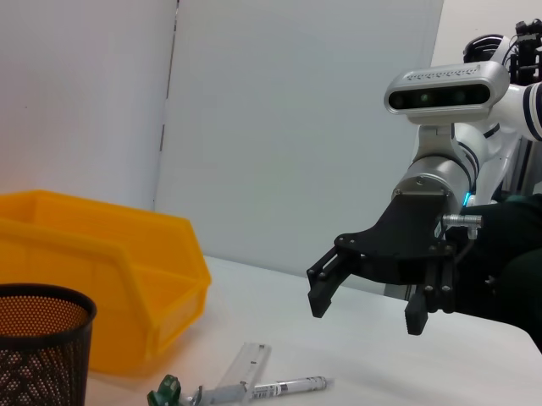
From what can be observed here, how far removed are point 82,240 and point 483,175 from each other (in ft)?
5.475

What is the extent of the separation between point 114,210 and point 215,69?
360 millimetres

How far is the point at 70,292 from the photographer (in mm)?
346

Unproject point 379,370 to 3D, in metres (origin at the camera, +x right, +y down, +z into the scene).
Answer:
(0.118, 0.171, 0.535)

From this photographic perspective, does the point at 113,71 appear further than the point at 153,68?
No

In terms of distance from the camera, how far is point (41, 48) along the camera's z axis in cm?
54.7

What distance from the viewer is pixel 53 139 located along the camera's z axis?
596 millimetres

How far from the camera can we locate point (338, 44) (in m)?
0.775

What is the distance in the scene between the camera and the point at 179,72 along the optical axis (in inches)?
32.94

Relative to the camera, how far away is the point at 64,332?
0.289 metres

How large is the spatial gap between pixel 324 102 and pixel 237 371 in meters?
0.459

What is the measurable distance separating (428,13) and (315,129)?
0.749 ft

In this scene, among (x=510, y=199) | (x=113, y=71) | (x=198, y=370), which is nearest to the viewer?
(x=198, y=370)

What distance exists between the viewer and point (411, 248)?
405 mm

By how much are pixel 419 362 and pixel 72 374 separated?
0.396 meters

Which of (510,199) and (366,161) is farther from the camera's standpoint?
(510,199)

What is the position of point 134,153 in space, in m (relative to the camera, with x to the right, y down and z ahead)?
(-0.197, -0.078, 0.782)

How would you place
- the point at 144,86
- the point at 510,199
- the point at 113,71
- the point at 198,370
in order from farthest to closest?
1. the point at 510,199
2. the point at 144,86
3. the point at 113,71
4. the point at 198,370

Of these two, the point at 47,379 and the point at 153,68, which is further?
the point at 153,68

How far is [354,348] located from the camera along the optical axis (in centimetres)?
58.1

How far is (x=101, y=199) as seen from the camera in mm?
719

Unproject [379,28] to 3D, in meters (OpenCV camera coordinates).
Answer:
(0.168, -0.258, 0.759)

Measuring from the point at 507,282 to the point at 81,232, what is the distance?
88.5 centimetres
